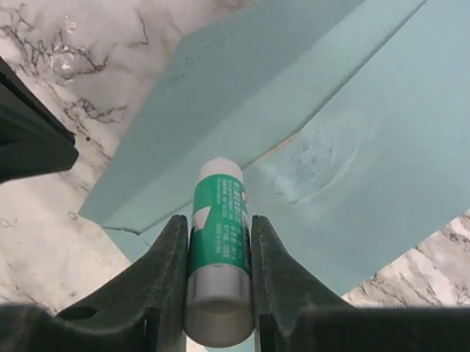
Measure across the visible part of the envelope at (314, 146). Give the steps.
Real size ≈ 14.8 cm
Opposite edges: (224, 19), (393, 259)
Apparent size = √((393 - 224)² + (259 - 19)²) = 294 px
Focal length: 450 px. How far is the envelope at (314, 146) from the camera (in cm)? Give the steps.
Distance from the camera = focal length × real size / apparent size = 450 × 14.8 / 294 = 22.7 cm
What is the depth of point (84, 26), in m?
0.232
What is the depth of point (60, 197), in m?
0.252
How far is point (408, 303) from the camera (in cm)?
23.5
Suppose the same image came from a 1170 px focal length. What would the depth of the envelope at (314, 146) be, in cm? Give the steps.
Distance from the camera = focal length × real size / apparent size = 1170 × 14.8 / 294 = 58.9 cm
